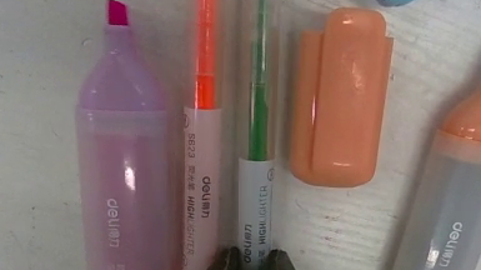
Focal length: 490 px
Operator: The orange cap seen at (345, 60) — how wide is it in reality? (Unit: centimetres) Leave out the unit.
Robot: 2.2
Operator: What size is the orange cap seen at (345, 60) along its longest edge? (Unit: centimetres) Leave out the unit.
Robot: 4.3
Operator: How far off is the thin orange pen seen at (201, 114) from whoever took this picture? (Unit: centimetres) Leave out the unit.
Robot: 12.8
